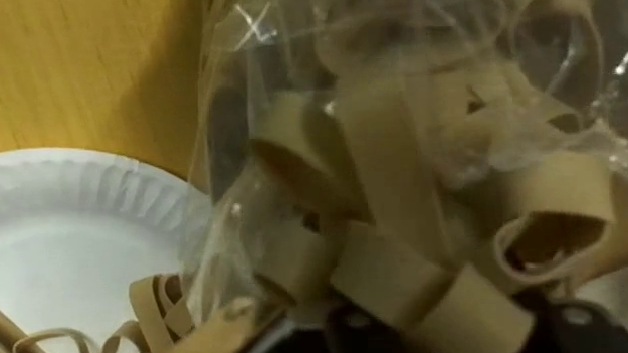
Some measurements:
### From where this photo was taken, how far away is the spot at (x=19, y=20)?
The spot at (x=19, y=20) sits about 31.2 cm away.

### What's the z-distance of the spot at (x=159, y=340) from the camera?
I'd say 35.4 cm.

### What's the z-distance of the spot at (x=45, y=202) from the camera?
Its depth is about 34.1 cm.

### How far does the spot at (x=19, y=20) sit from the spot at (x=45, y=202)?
8.3 cm

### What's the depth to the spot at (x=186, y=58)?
I'd estimate 32.7 cm.

